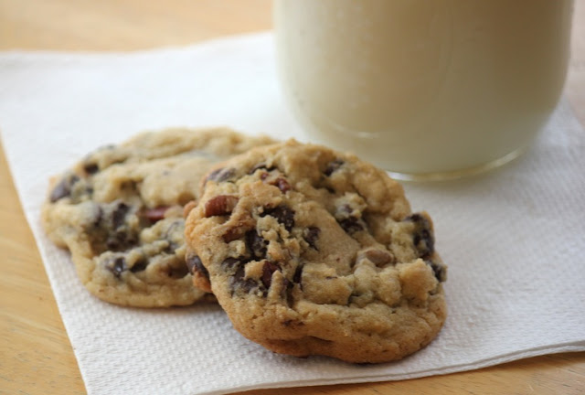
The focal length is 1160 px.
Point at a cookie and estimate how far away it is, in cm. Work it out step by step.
Location: (317, 254)
Edges: (202, 196), (443, 320)
Apparent span = sqrt((443 - 202)^2 + (320 - 196)^2) = 271 px
Actual span: about 7.0 cm
Distance = focal length * actual span / apparent span = 1160 * 7.0 / 271 = 30.0 cm
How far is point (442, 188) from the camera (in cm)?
35.7
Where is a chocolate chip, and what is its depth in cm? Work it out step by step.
Location: (422, 235)
Edges: (416, 214), (428, 257)
Apparent span = sqrt((428 - 416)^2 + (257 - 214)^2) = 45 px
Actual span: about 1.2 cm
Distance = focal length * actual span / apparent span = 1160 * 1.2 / 45 = 30.9 cm
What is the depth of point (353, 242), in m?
0.306
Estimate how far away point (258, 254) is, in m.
0.293
